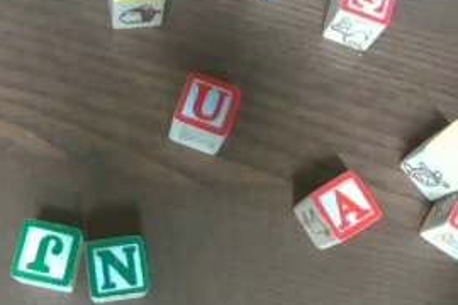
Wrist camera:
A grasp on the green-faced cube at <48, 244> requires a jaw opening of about 3.0 centimeters.
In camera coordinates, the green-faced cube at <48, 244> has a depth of 27.3 centimeters.
